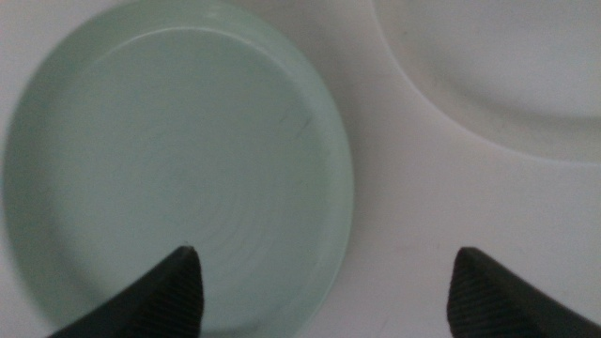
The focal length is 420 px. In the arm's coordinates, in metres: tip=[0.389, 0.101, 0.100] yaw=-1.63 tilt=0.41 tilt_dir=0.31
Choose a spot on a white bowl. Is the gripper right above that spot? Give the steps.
White bowl: at (507, 66)
Where the gripper would land: (340, 244)
Error right in the picture ≈ 0.075 m
Error up in the picture ≈ 0.082 m
Picture right, in the arm's axes = (cos(yaw), sin(yaw)) = (cos(-1.63), sin(-1.63)) = (-0.059, -0.998)
Picture up, in the arm's axes = (-sin(yaw), cos(yaw)) = (0.998, -0.059)
Move = error right * picture right + error up * picture up = 0.075 * (-0.059, -0.998) + 0.082 * (0.998, -0.059) = (0.077, -0.080) m
Goal = tip + move = (0.389, 0.101) + (0.077, -0.080) = (0.466, 0.021) m
Distance to move = sqrt(0.077^2 + (-0.080)^2) = 0.111 m
Lined up (within 0.02 m)? 0.111 >= 0.02, so no
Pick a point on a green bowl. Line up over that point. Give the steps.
Green bowl: at (178, 169)
Where the gripper would land: (340, 244)
Error right in the picture ≈ -0.083 m
Error up in the picture ≈ 0.036 m
Picture right, in the arm's axes = (cos(yaw), sin(yaw)) = (cos(-1.63), sin(-1.63)) = (-0.059, -0.998)
Picture up, in the arm's axes = (-sin(yaw), cos(yaw)) = (0.998, -0.059)
Move = error right * picture right + error up * picture up = -0.083 * (-0.059, -0.998) + 0.036 * (0.998, -0.059) = (0.041, 0.081) m
Goal = tip + move = (0.389, 0.101) + (0.041, 0.081) = (0.430, 0.182) m
Distance to move = sqrt(0.041^2 + 0.081^2) = 0.091 m
Lined up to begin with (within 0.02 m)? 0.091 >= 0.02, so no
